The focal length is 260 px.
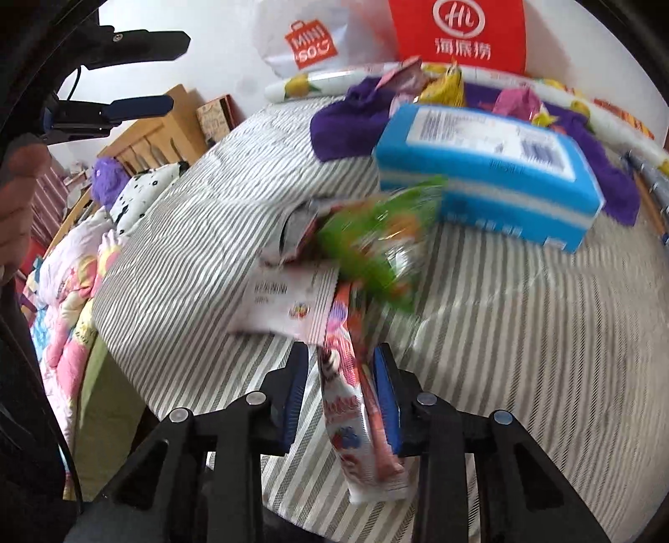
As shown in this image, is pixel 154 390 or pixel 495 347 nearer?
pixel 495 347

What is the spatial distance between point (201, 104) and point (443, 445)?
1053 mm

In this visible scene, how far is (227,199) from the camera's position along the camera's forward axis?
0.25 m

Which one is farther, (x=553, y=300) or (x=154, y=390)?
(x=154, y=390)

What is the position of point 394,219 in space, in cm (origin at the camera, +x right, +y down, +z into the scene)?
(2.7, -3.1, 12.2)

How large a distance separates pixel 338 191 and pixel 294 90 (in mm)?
340

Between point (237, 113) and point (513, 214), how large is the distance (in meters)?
0.87

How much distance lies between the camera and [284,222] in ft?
0.50

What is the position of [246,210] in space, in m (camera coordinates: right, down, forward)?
(-0.088, -0.069, 0.226)

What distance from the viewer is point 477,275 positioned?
144 millimetres

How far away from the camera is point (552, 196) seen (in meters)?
0.11

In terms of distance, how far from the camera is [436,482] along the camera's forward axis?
0.04m

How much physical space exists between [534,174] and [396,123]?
10.0cm

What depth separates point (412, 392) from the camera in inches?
3.21

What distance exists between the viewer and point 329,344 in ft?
0.38

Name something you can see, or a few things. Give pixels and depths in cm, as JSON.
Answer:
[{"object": "green packet", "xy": [376, 247], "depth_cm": 12.3}, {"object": "pink-red packet", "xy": [356, 401], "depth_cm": 9.6}]

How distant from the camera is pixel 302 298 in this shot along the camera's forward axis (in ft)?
0.43

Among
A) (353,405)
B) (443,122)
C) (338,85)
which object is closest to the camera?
(353,405)
